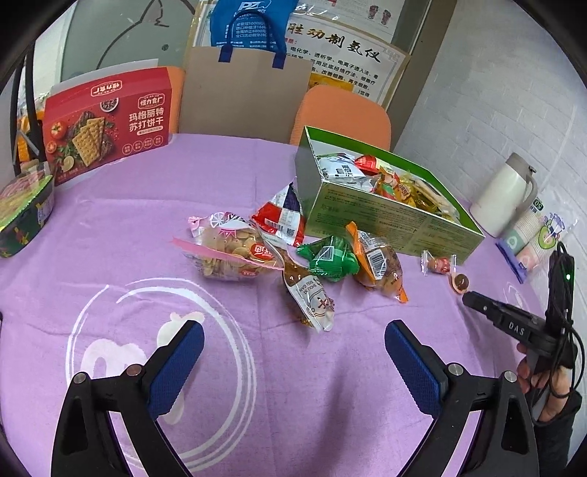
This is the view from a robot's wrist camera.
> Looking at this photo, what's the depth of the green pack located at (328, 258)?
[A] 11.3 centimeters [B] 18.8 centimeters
[B]
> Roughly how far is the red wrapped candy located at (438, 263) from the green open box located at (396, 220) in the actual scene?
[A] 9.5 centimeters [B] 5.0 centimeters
[A]
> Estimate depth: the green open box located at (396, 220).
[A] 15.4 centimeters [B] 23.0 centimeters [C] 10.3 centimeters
[B]
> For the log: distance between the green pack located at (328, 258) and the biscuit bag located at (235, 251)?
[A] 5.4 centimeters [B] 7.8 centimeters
[B]
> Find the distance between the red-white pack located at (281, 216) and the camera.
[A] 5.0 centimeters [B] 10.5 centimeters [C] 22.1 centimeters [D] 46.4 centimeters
[C]
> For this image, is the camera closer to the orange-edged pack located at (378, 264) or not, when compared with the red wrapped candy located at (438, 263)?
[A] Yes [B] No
[A]
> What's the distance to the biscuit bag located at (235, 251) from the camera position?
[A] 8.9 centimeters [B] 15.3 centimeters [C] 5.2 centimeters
[B]
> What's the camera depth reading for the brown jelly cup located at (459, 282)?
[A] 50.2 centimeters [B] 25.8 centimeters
[B]
